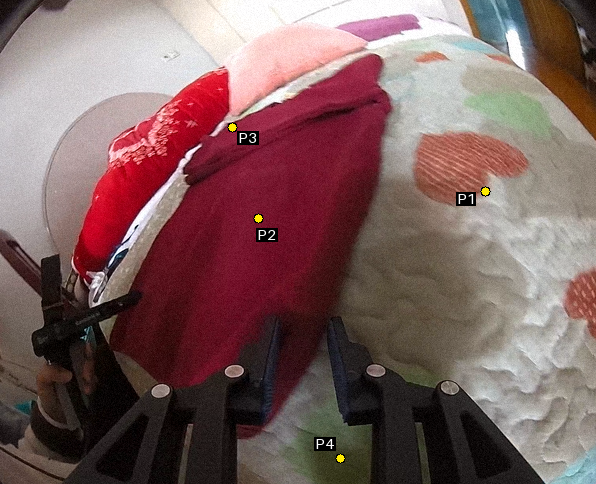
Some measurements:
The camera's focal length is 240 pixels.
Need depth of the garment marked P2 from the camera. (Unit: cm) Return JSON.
{"result_cm": 21.2}

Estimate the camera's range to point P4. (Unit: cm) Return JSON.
{"result_cm": 8.1}

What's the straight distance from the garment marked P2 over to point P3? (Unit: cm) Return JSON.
{"result_cm": 32.0}

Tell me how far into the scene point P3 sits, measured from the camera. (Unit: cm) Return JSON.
{"result_cm": 43.6}

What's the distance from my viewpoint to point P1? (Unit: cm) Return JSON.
{"result_cm": 11.5}

